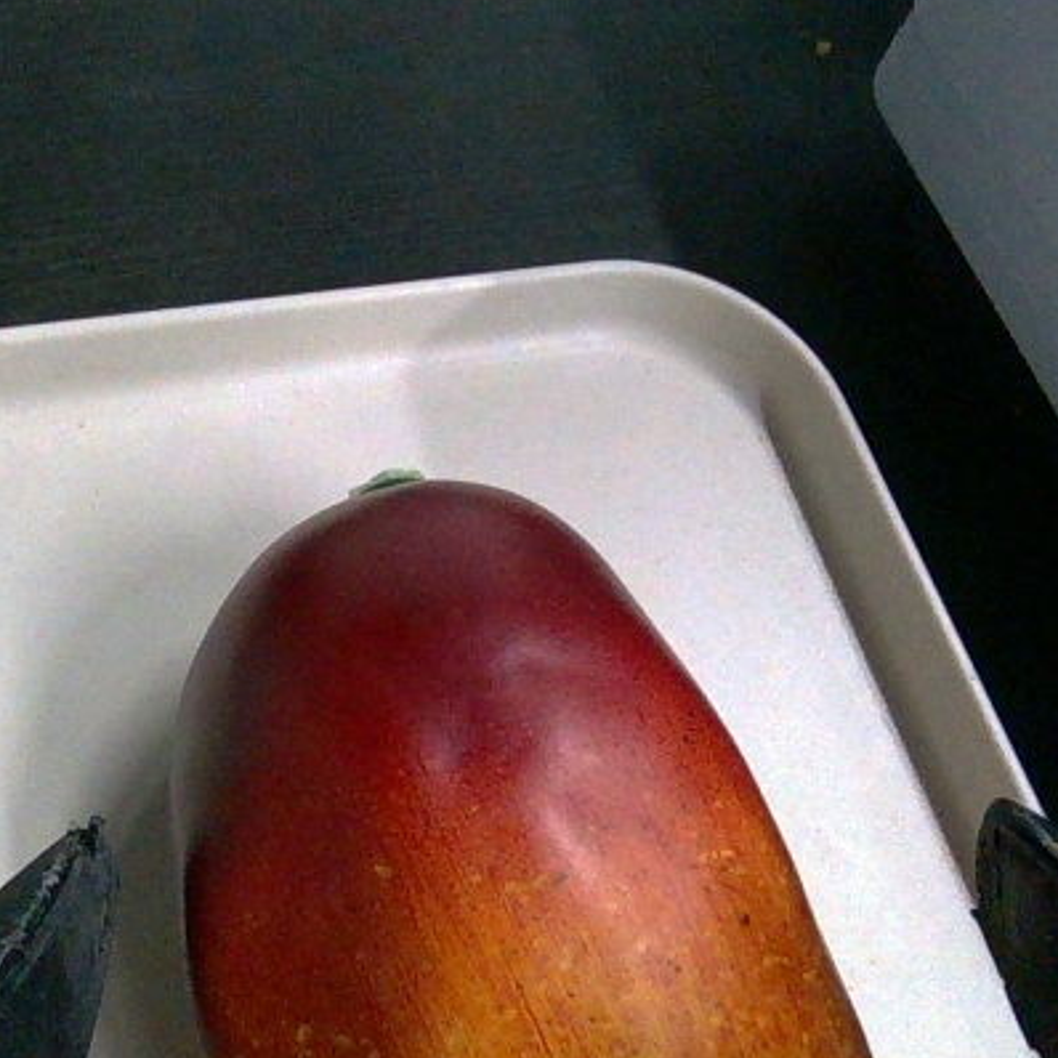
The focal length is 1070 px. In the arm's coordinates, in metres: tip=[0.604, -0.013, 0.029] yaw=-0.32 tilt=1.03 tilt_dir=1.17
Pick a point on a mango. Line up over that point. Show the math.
Mango: pixel (501, 841)
Where the gripper would land: (537, 839)
Offset right in the image ≈ -0.005 m
Offset up in the image ≈ -0.004 m
Image right, in the arm's axes = (cos(yaw), sin(yaw)) = (cos(-0.32), sin(-0.32)) = (0.949, -0.315)
Image up, in the arm's axes = (-sin(yaw), cos(yaw)) = (0.315, 0.949)
Move = offset right · image right + offset up · image up = -0.005 · (0.949, -0.315) + (-0.004) · (0.315, 0.949) = (-0.006, -0.002) m
Goal = tip + move = (0.604, -0.013) + (-0.006, -0.002) = (0.598, -0.015) m
Distance to move = √((-0.006)² + (-0.002)²) = 0.006 m
Lined up to begin with (within 0.02 m)? 0.006 < 0.02, so yes
